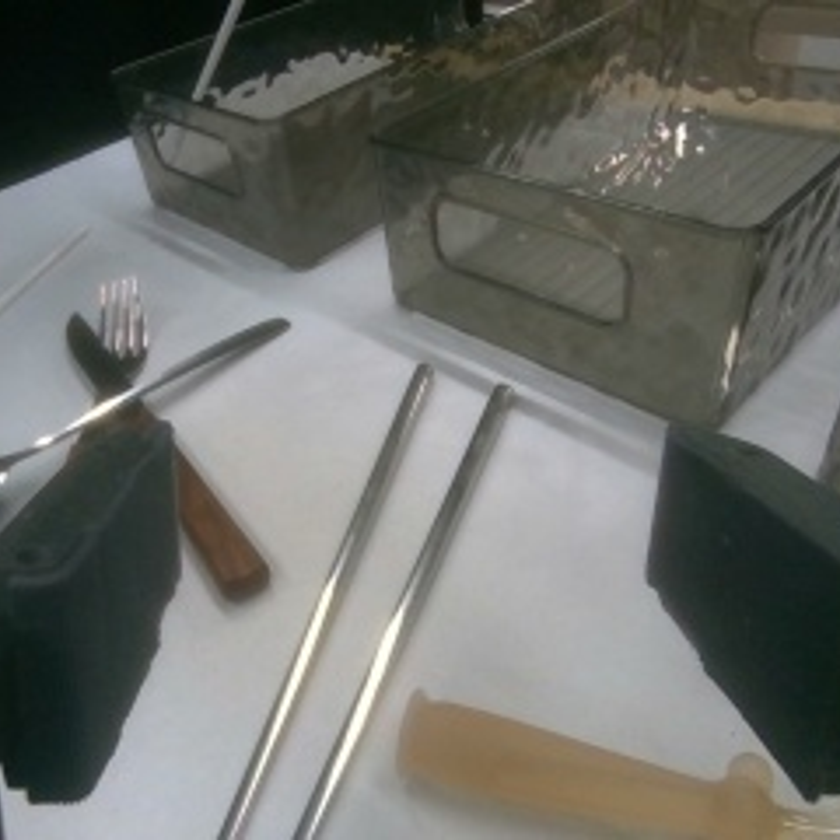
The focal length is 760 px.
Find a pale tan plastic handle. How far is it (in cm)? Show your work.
Location: (488, 757)
Endpoints: (399, 739), (774, 807)
Size in pixels = sqrt((774 - 399)^2 + (807 - 739)^2) = 381 px
Physical size ≈ 7.9 cm
Depth = focal length * physical size / size in pixels = 760 * 7.9 / 381 = 15.8 cm
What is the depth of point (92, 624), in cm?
7.1
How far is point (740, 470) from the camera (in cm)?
8.6
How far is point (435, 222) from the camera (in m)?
0.291
